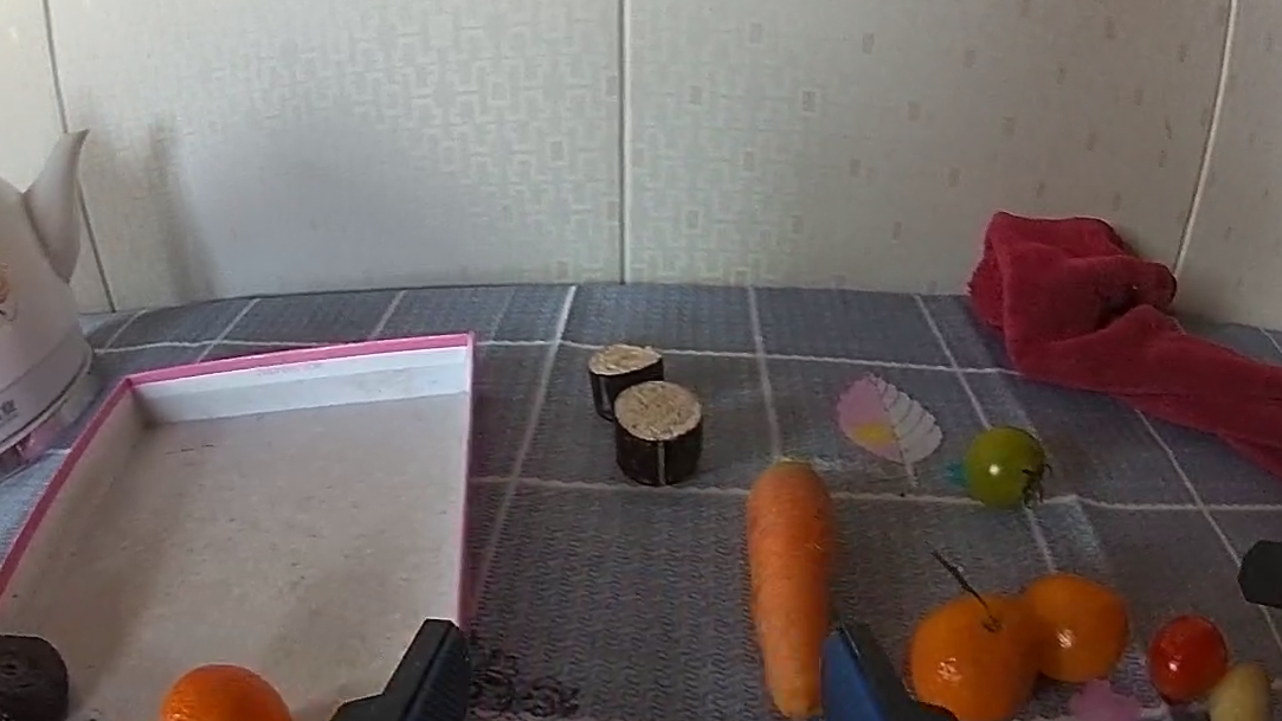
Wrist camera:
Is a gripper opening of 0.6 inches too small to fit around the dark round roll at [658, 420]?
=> Yes.
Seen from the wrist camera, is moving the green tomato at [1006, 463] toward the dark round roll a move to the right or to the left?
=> Left.
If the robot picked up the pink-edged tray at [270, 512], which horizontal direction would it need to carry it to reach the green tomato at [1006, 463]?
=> Right.
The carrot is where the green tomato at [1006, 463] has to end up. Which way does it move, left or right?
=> Left.
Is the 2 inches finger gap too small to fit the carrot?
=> No.
